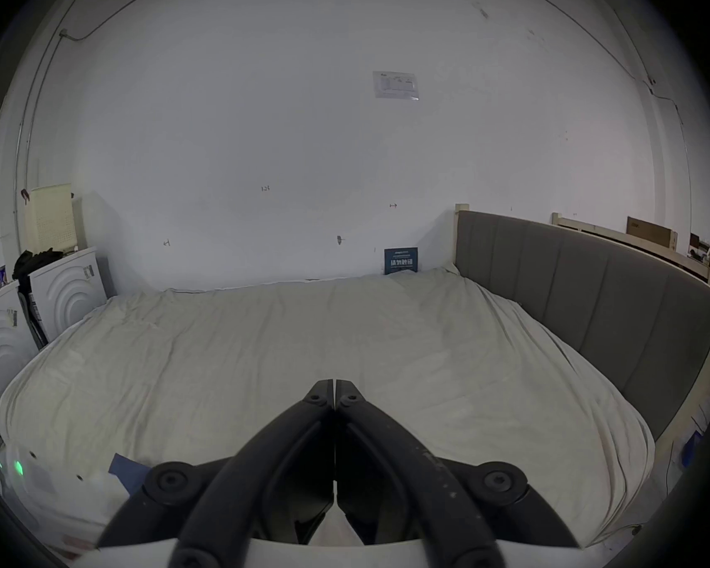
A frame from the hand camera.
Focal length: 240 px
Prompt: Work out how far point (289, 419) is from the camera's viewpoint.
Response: ~2.9 inches.

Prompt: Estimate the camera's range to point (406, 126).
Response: ~38.6 inches.

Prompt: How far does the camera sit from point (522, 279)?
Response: ~24.8 inches.

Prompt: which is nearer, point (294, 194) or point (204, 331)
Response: Point (204, 331).

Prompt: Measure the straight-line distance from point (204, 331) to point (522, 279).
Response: ~40.5 inches.

